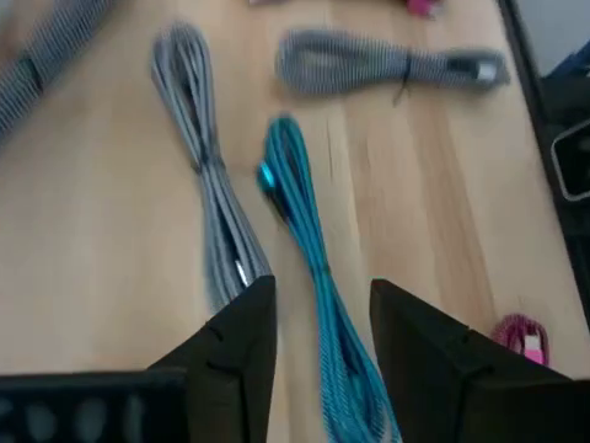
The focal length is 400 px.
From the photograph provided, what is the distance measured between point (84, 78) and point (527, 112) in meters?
0.276

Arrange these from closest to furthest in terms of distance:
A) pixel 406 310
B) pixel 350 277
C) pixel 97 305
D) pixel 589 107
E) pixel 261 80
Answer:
pixel 406 310
pixel 97 305
pixel 350 277
pixel 261 80
pixel 589 107

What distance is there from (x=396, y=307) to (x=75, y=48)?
0.682 feet

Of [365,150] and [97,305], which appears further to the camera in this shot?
[365,150]

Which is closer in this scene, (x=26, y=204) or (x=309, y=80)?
(x=26, y=204)

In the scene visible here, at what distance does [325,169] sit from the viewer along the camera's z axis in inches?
8.64

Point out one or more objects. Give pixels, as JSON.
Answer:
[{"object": "teal cable", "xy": [307, 234]}]

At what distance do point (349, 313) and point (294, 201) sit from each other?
0.062 meters

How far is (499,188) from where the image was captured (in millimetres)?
246

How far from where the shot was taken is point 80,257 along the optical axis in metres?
0.175

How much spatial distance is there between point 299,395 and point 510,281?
13.9cm

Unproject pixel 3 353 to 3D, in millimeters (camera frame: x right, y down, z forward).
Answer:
(-118, 53, 157)

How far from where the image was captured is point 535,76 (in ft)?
0.905

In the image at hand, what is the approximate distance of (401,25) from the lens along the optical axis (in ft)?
0.875

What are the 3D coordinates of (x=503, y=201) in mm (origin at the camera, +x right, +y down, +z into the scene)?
(128, -12, 244)

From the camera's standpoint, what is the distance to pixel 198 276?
0.609 feet

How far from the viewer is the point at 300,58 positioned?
0.735 feet

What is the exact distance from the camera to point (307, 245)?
0.192 metres
